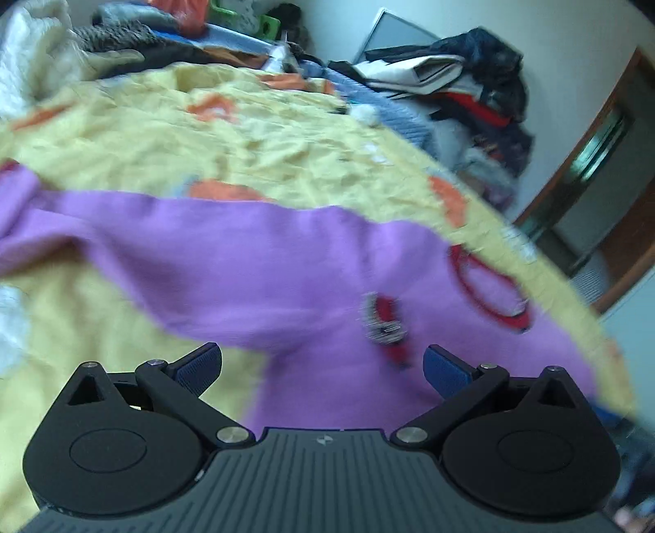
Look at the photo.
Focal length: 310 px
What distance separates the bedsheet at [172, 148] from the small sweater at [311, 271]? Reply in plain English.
distance from the bedsheet at [172, 148] to the small sweater at [311, 271] is roughly 206 mm
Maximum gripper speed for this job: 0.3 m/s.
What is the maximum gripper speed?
0.3 m/s
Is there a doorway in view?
Yes, on the right.
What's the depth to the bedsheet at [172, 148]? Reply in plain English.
The camera sees the bedsheet at [172, 148] at a depth of 282 mm.
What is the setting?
It is a bedroom-like room with a bed covered by a patterned yellow sheet.
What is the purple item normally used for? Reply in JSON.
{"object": "purple top", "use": "worn as clothing on the upper body"}
